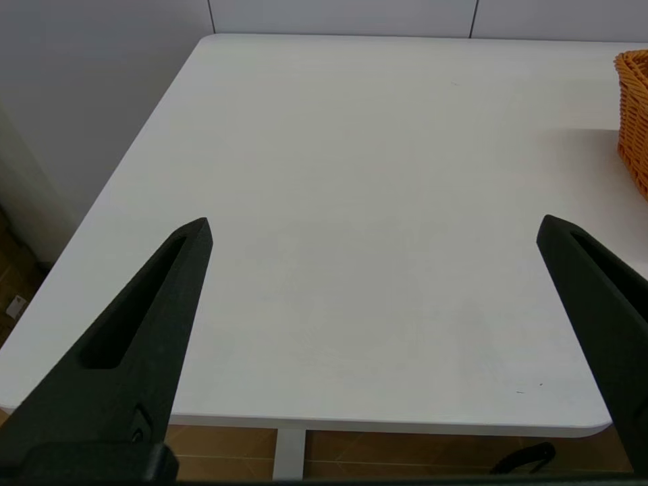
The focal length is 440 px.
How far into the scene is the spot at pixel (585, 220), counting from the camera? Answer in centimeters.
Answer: 39.4 cm
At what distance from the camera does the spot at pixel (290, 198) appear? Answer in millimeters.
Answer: 418 mm
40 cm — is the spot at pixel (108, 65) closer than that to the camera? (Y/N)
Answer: N
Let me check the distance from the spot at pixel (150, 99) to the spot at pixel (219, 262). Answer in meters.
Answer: 0.546 m
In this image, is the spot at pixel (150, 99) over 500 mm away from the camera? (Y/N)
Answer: Y
